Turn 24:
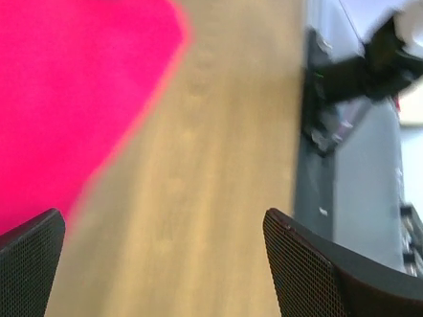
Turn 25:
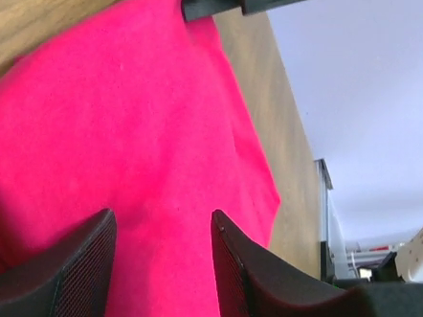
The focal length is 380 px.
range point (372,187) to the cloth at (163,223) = 32.9 inches
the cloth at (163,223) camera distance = 6.6 inches
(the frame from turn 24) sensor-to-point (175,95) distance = 11.9 inches
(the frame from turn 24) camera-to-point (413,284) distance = 3.0 inches
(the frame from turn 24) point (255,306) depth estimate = 13.5 inches
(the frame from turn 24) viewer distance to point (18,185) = 7.1 inches
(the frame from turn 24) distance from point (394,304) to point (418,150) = 119.9 inches
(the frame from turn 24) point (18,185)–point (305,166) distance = 15.0 inches
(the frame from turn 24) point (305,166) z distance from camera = 19.5 inches
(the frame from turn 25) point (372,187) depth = 35.6 inches
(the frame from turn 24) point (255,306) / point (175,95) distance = 8.0 inches
